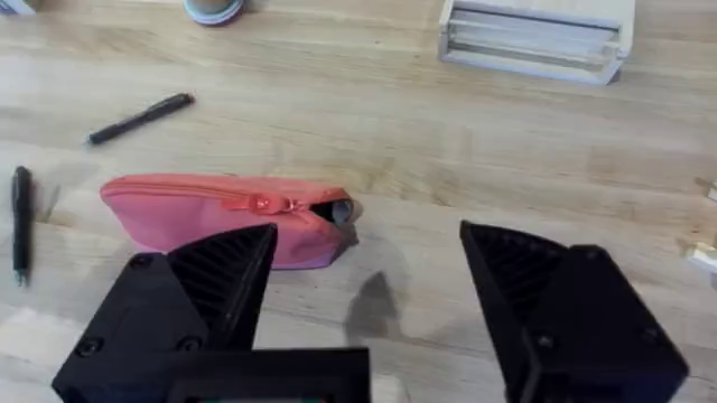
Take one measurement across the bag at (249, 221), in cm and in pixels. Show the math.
Actual size ≈ 22.4 cm
Endpoints: (113, 212), (353, 228)
Size in the image = √((353 − 113)² + (228 − 212)²) = 241 px
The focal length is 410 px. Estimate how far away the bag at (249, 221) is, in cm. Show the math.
Depth = focal length × actual size ÷ size in the image = 410 × 22.4 ÷ 241 = 38.1 cm
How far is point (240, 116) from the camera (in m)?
0.481
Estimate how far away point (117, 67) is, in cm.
52.9
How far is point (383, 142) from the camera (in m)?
0.448
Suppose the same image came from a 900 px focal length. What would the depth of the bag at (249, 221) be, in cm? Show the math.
Depth = focal length × actual size ÷ size in the image = 900 × 22.4 ÷ 241 = 83.7 cm
